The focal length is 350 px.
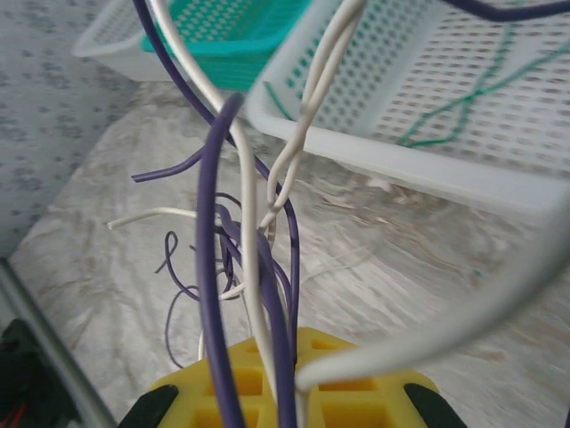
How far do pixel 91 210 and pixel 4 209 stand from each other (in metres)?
0.21

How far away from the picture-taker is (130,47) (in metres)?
0.45

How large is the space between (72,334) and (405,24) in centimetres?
48.3

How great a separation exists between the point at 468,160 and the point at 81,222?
500 millimetres

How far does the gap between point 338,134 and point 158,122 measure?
0.41 metres

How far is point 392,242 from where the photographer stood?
26.5 cm

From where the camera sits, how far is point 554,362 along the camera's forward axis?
188 millimetres

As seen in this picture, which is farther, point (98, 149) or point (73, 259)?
point (98, 149)

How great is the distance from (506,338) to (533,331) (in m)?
0.01

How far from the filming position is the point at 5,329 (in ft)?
1.48

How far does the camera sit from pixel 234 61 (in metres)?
0.35

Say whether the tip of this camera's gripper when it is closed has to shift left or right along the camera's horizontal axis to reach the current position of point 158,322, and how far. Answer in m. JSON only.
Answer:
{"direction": "left", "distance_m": 0.126}

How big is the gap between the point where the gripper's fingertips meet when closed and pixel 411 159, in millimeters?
114

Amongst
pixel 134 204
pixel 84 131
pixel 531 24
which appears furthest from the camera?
pixel 84 131

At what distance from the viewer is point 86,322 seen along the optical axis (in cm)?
39.1

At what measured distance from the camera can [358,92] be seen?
312 mm

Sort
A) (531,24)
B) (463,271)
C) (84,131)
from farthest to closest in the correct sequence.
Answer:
(84,131)
(531,24)
(463,271)

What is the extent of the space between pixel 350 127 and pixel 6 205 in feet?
1.99

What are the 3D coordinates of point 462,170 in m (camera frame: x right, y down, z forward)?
(0.078, -0.019, 0.153)

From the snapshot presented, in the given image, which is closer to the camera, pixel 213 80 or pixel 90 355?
pixel 90 355

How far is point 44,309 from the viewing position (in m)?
0.44

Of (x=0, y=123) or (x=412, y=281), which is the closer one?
(x=412, y=281)

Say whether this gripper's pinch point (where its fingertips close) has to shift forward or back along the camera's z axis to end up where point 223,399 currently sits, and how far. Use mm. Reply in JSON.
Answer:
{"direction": "back", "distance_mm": 40}

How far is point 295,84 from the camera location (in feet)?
0.89

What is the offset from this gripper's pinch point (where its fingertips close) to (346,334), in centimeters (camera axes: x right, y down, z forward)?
(4.2, 5.1, 15.5)

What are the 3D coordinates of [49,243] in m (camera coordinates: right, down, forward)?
(-0.355, 0.044, 0.517)

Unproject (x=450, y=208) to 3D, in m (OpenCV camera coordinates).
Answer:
(0.122, -0.005, 0.257)
